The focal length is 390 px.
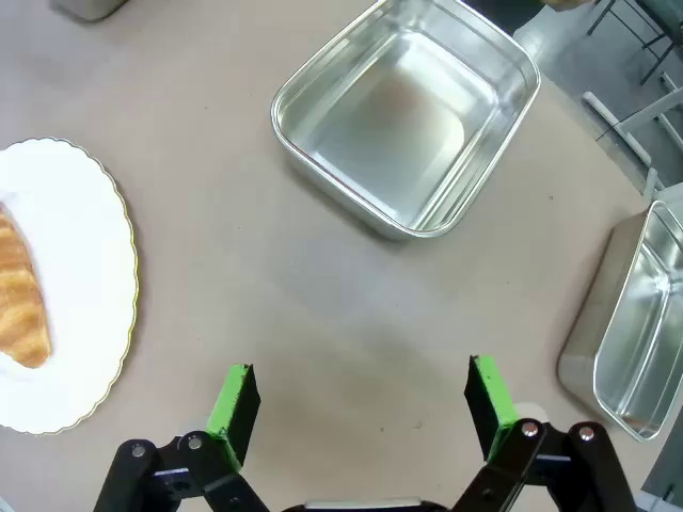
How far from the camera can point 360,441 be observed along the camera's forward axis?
0.796 ft

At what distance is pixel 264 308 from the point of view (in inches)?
9.65

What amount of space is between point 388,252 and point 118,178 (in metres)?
0.20

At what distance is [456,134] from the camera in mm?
279

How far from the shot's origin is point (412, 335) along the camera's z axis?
256mm

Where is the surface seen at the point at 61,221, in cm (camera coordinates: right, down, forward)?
(-20.4, -3.1, 22.6)

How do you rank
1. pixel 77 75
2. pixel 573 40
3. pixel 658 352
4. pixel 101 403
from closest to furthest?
pixel 101 403, pixel 77 75, pixel 658 352, pixel 573 40

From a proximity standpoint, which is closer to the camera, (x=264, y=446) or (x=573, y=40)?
(x=264, y=446)

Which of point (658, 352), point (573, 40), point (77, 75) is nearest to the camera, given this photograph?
point (77, 75)

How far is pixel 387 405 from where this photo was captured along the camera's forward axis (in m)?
0.25

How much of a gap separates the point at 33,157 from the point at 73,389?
17.8 centimetres

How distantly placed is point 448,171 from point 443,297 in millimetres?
93

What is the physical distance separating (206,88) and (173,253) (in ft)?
0.42

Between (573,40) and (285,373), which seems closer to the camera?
(285,373)

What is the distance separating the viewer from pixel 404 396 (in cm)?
25.0

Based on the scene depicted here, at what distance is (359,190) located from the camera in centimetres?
26.4

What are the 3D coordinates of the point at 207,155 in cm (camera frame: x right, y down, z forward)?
(-9.4, -7.6, 25.2)

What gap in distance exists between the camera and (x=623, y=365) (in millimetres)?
279

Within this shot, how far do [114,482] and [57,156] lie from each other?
257 millimetres

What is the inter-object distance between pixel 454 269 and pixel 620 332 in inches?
7.25

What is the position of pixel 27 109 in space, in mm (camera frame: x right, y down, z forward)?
(-275, -135, 234)

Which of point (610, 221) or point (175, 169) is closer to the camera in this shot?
point (175, 169)

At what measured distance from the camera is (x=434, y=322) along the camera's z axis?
259 millimetres
